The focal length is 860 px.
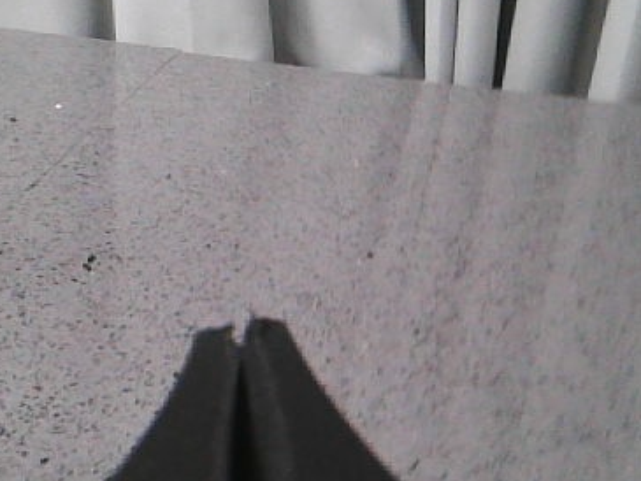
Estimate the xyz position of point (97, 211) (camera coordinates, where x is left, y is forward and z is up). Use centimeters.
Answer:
(11.0, 42.0, 1.4)

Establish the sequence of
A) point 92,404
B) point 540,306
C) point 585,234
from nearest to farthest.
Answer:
point 92,404
point 540,306
point 585,234

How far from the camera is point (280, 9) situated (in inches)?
25.87

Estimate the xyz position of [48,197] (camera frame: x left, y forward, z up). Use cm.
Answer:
(13.8, 42.8, 2.1)

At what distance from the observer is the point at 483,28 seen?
2.053 feet

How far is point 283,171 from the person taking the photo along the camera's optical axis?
47.7 centimetres

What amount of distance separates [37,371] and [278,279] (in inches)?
4.40

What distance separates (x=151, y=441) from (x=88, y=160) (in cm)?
40.7

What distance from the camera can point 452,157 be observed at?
507 millimetres

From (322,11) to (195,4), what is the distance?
0.099 metres

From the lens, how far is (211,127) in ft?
1.711

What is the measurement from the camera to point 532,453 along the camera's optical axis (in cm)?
30.2

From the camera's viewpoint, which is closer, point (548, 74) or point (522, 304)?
point (522, 304)

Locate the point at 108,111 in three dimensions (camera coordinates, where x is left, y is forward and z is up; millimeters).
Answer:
(134, 530, 81)

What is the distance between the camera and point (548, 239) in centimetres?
42.9

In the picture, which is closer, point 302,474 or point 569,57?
point 302,474

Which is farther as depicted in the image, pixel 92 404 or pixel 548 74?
pixel 548 74

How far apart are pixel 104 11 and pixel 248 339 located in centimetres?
62.3

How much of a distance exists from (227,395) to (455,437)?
0.740 ft

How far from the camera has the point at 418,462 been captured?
294mm

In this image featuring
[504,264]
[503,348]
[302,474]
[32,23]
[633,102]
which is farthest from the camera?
[32,23]

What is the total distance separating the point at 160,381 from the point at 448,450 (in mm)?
102

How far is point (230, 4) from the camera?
63.0 centimetres
